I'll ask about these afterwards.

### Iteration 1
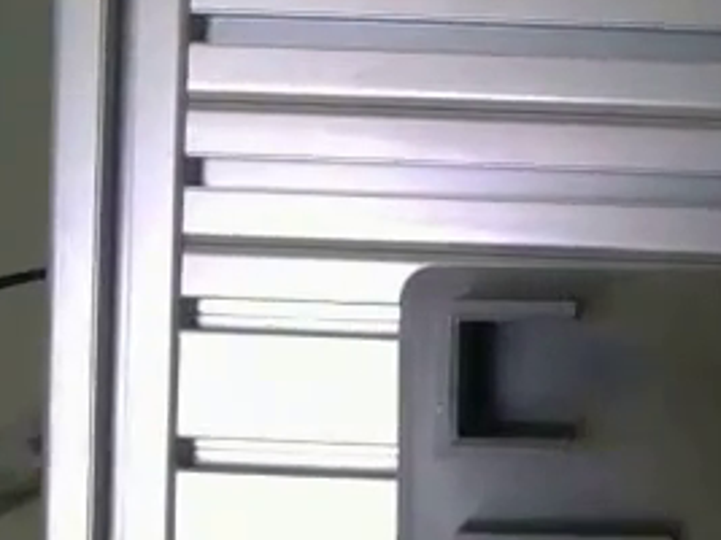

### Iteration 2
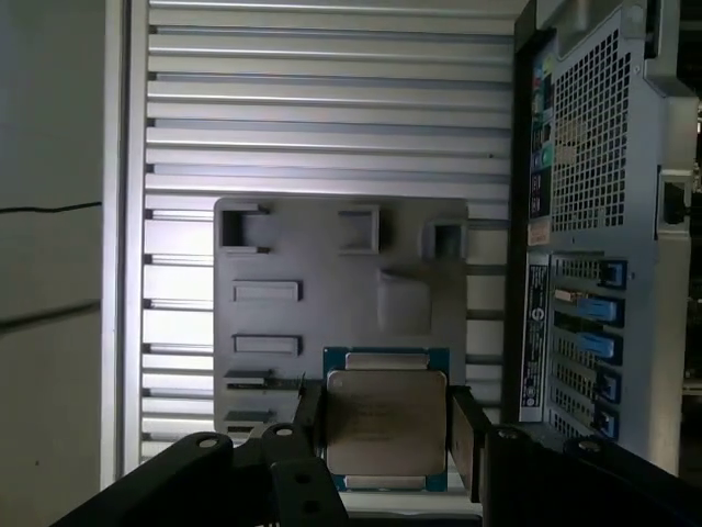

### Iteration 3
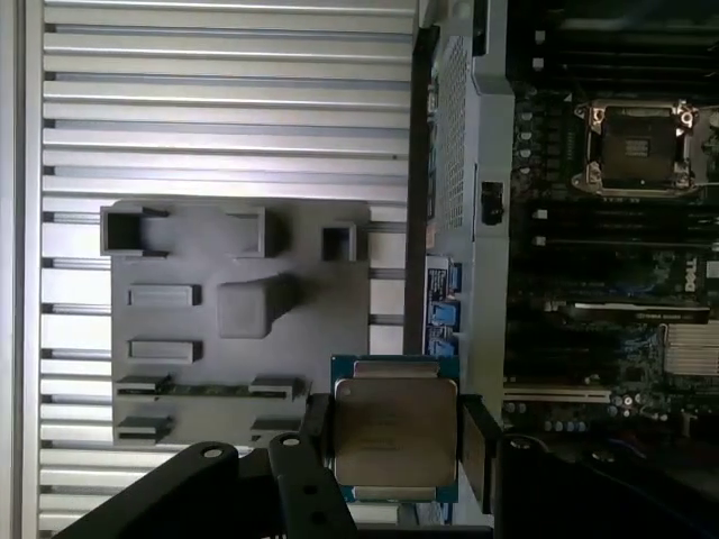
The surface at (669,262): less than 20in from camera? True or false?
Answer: True
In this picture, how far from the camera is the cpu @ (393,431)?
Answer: 6.1in
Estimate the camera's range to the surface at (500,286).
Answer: 8.1in
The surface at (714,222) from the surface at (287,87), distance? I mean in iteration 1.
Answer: 4.9in
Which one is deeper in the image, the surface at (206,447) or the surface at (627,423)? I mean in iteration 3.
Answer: The surface at (627,423)
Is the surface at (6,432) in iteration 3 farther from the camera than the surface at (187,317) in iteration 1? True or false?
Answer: True
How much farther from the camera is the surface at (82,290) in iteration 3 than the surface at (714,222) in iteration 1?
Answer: 3.7in
